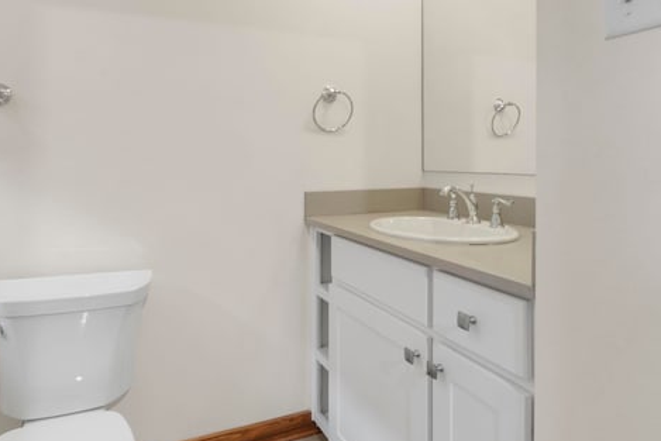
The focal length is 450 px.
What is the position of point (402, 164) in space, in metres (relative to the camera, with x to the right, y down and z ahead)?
(0.31, -0.25, 2.01)

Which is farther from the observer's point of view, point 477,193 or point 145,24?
point 477,193

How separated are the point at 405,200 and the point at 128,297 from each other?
1219mm

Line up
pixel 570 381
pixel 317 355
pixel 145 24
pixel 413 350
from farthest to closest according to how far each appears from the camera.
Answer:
1. pixel 317 355
2. pixel 145 24
3. pixel 413 350
4. pixel 570 381

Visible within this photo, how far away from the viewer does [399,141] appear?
1991 millimetres

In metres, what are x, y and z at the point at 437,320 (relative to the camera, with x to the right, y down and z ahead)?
(0.25, 0.24, 1.09)

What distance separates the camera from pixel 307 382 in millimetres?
1834

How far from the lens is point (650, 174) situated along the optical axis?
605mm

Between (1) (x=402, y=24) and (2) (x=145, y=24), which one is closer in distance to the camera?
(2) (x=145, y=24)

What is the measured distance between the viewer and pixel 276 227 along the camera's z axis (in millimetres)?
1736

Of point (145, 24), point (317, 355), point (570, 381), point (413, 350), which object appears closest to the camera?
point (570, 381)

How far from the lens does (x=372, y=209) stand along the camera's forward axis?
6.31ft

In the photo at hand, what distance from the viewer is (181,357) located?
160 cm

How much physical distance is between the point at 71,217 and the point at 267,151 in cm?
71

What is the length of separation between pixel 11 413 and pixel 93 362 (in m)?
0.23

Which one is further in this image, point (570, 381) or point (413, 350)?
point (413, 350)

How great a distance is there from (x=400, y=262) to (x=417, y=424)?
41 centimetres

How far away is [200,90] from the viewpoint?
158cm

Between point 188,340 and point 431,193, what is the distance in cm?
118

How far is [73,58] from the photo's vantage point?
4.55 ft

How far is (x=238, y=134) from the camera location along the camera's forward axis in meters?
1.65

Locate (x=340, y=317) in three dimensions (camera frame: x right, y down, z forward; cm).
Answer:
(3, 33, 155)

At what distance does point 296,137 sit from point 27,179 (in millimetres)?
927
